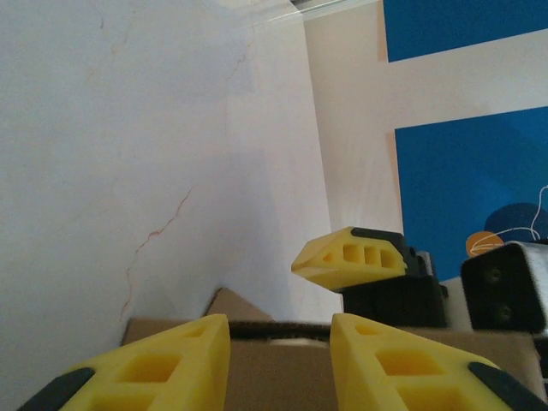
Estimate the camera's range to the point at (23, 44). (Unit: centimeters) 12.3
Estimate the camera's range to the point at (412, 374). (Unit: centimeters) 7.2
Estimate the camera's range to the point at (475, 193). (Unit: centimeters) 57.3
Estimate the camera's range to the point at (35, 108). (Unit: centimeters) 12.5
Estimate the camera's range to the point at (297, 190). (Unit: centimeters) 44.3
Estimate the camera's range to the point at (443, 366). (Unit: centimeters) 6.3
